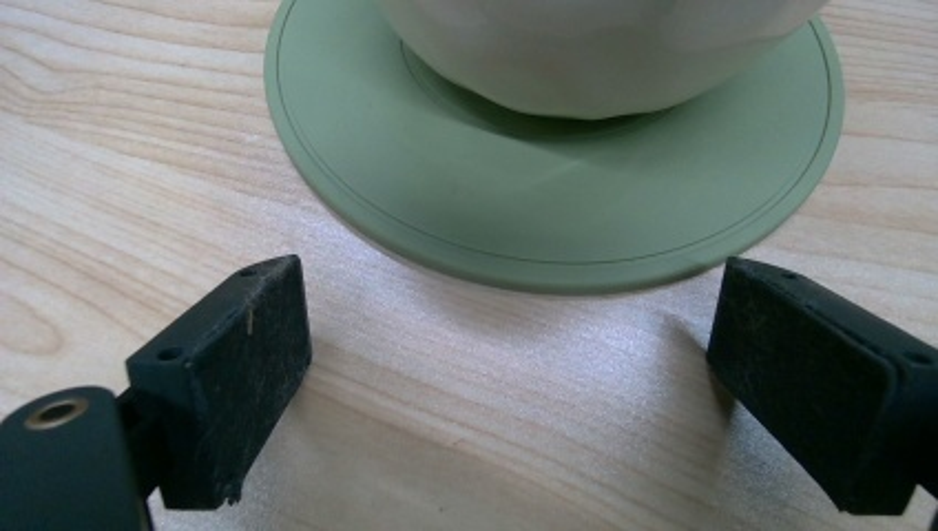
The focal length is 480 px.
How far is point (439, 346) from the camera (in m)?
0.10
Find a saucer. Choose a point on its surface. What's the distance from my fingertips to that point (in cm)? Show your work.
Where the fingertips would meet: at (506, 293), depth ≈ 11.2 cm
Saucer: at (532, 204), depth ≈ 11.1 cm
Forward = object depth − fingertip depth = 11.1 − 11.2 = -0.1 cm
Right of the fingertips ≈ 0.6 cm
Down from the fingertips ≈ -2.1 cm
Straight-line distance = √(forward² + right² + down²) = √((-0.1)² + 0.6² + (-2.1)²) = 2.2 cm
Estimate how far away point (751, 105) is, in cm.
12.5
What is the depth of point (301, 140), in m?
0.12
